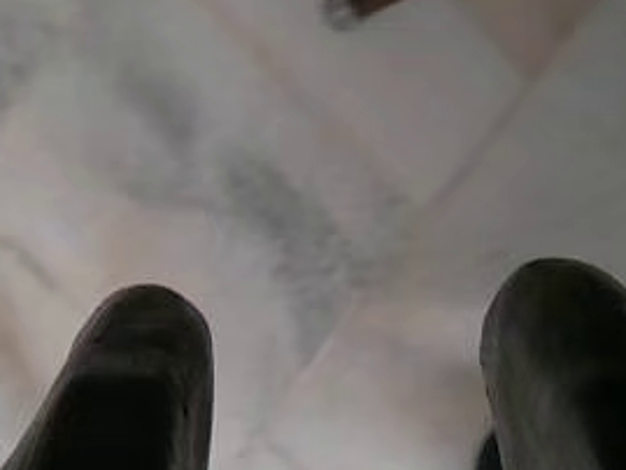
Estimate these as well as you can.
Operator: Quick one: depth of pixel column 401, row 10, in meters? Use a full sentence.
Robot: The camera sees pixel column 401, row 10 at a depth of 0.680 meters.
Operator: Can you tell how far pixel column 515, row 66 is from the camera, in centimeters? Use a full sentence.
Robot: Looking through the camera, pixel column 515, row 66 is about 67.3 centimeters away.
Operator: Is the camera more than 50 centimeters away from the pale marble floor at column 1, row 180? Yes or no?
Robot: yes
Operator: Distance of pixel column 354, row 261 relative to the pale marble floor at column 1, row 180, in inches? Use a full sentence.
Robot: Measured point to point, the pale marble floor at column 1, row 180 and pixel column 354, row 261 are 10.6 inches apart.
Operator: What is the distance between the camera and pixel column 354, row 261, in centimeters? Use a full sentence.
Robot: The distance between the lens and pixel column 354, row 261 is 67.6 centimeters.
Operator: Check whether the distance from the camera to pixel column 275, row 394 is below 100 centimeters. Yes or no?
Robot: yes
